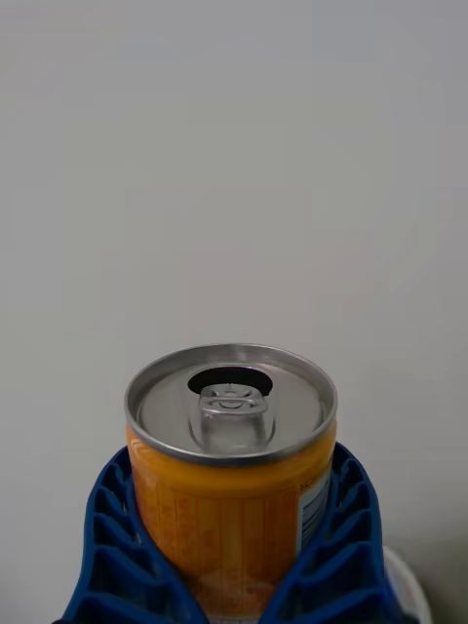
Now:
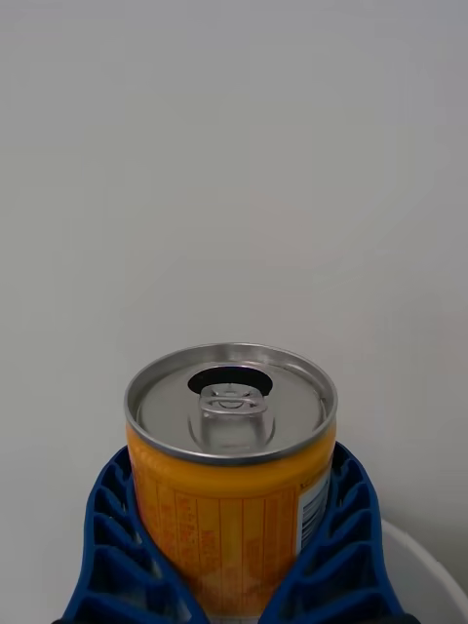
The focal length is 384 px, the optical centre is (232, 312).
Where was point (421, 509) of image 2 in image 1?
[404, 524]
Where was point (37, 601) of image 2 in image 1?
out of view
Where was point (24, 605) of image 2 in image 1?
out of view
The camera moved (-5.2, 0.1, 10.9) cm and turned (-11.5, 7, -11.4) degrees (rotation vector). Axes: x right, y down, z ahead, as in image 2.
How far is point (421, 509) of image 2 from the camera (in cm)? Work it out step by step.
In image 1: (404, 524)
Lens distortion: small
Corrected for the turn = (404, 524) rotated by (11.5, -7, 11.4) degrees = (306, 448)
Parallax in x = 306 - 421 = -115 px
Pixels from centre = 306 - 232 = 74 px
Depth = (focal length * move right - pixels from centre * move ahead) / parallax = (384 * (-5.2) - 74 * 10.9) / (-115) = (-1996.8 - 806.6) / (-115) = -2803.4 / (-115) = 24.4 cm
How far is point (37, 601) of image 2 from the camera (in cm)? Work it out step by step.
In image 1: out of view, so can't triangulate
Depth ~ 34.0 cm
